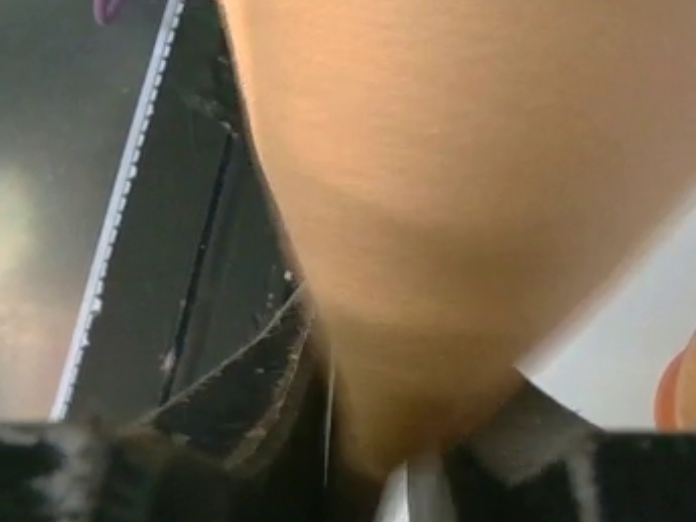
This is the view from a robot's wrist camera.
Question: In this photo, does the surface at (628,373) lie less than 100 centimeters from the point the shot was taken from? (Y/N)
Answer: Y

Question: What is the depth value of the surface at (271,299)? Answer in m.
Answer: around 0.478 meters

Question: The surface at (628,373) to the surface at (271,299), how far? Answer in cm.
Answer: around 20.8 centimeters

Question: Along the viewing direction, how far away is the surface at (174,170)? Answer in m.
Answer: around 0.508 meters

